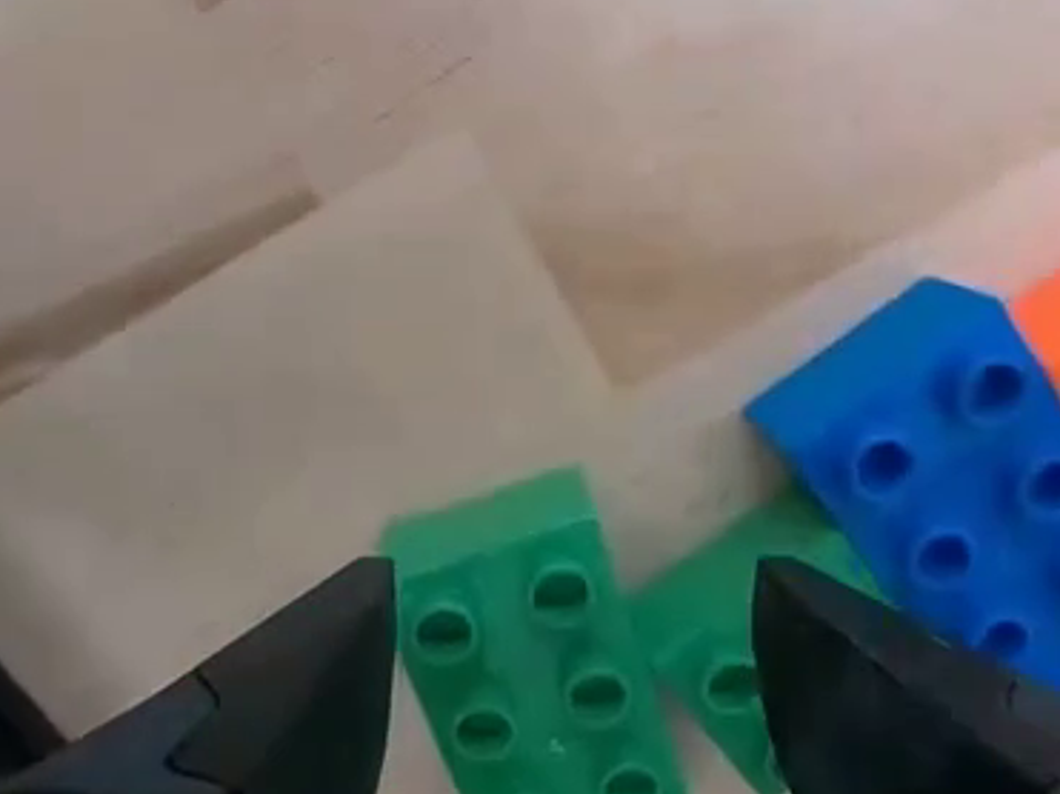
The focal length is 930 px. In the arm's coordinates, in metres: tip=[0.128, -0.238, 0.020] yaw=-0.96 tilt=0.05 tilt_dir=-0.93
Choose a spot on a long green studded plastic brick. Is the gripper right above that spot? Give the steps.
Long green studded plastic brick: pixel (538, 692)
Where the gripper would land: (577, 571)
Gap right in the image: about -0.006 m
Gap up in the image: about -0.017 m
Image right, in the arm's axes = (cos(yaw), sin(yaw)) = (cos(-0.96), sin(-0.96)) = (0.574, -0.819)
Image up, in the arm's axes = (-sin(yaw), cos(yaw)) = (0.819, 0.574)
Move = gap right * image right + gap up * image up = -0.006 * (0.574, -0.819) + (-0.017) * (0.819, 0.574) = (-0.017, -0.005) m
Goal = tip + move = (0.128, -0.238) + (-0.017, -0.005) = (0.111, -0.243) m
Length of the move = sqrt((-0.017)^2 + (-0.005)^2) = 0.018 m
Lined up (within 0.02 m)? 0.018 < 0.02, so yes
